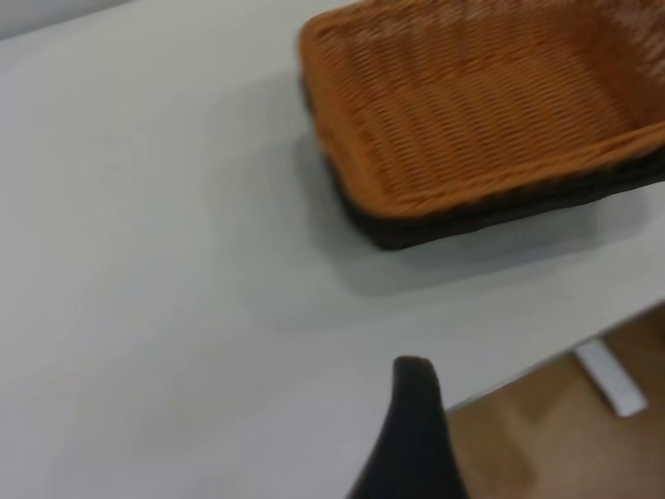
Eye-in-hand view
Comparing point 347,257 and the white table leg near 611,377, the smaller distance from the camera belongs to point 347,257.
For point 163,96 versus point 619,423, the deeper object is point 619,423.
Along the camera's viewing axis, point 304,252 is 58.1 centimetres out.
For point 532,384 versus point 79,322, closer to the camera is point 79,322.
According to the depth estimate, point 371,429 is 49.9 centimetres from the camera.
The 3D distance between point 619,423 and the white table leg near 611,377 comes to 10.3 centimetres.
